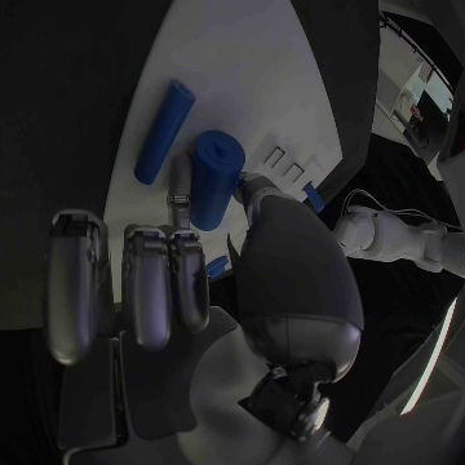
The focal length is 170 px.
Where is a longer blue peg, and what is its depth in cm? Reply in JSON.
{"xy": [163, 131], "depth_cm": 8.1}
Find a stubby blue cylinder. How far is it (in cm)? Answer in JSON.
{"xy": [215, 177], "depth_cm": 10.4}
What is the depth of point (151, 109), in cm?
8.6
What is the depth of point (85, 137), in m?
0.081
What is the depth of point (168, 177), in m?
0.127
